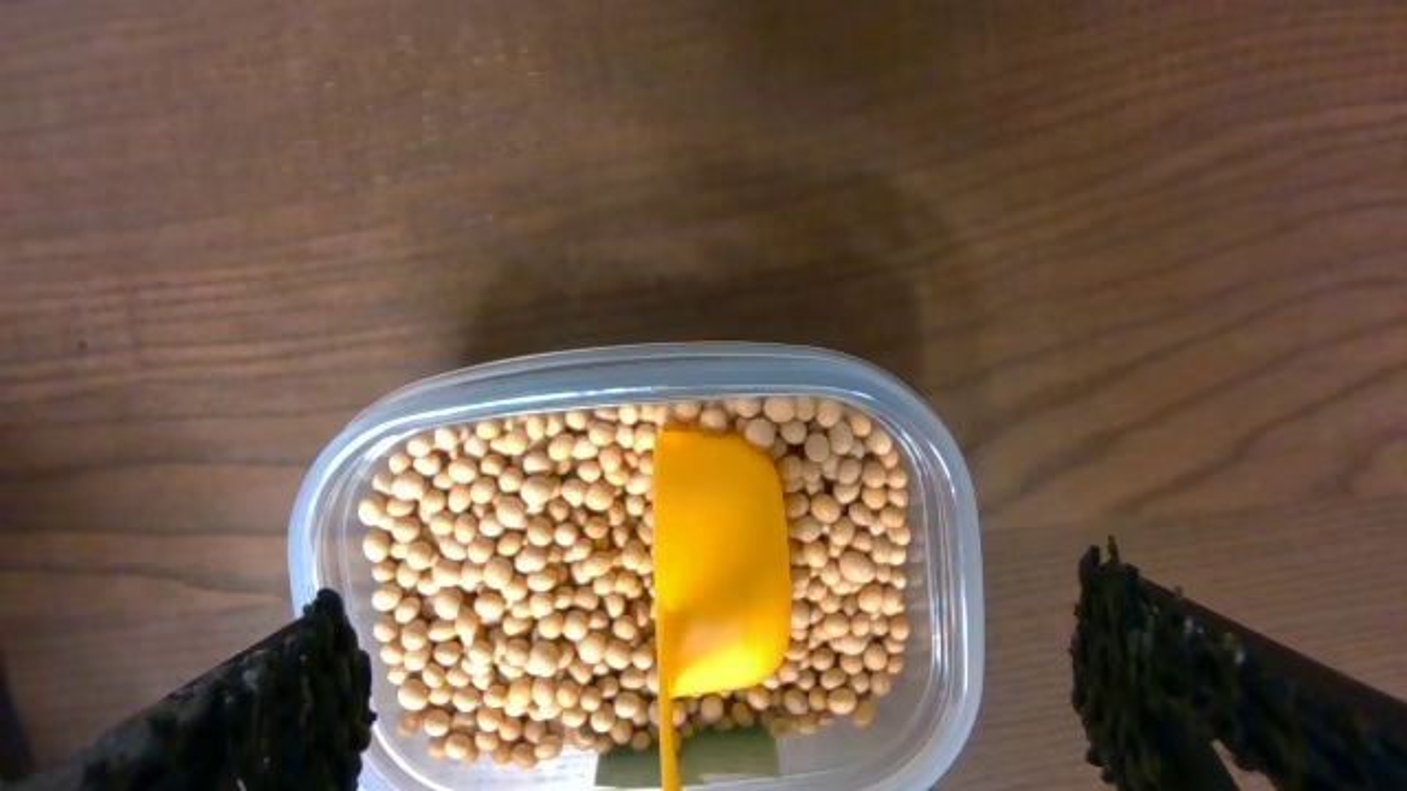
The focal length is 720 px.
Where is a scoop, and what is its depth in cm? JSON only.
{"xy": [719, 515], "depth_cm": 16.6}
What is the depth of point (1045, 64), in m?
0.217
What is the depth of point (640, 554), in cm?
18.3
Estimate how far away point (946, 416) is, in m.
0.231
